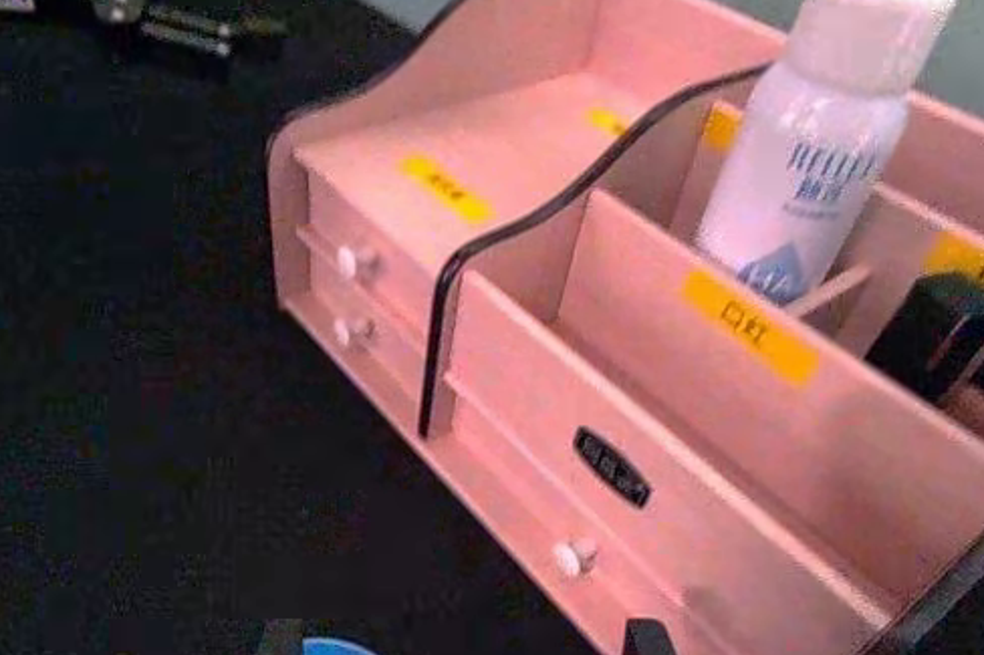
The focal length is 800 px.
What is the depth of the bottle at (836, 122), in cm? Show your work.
Physical span ≈ 4.2 cm
Edge pixels: (758, 81), (891, 152)
Span in the image = √((891 − 758)² + (152 − 81)²) = 151 px
Distance = focal length × physical span ÷ span in the image = 800 × 4.2 ÷ 151 = 22.3 cm
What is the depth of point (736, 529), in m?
0.208
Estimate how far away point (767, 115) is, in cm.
23.0
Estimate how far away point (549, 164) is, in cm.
33.7
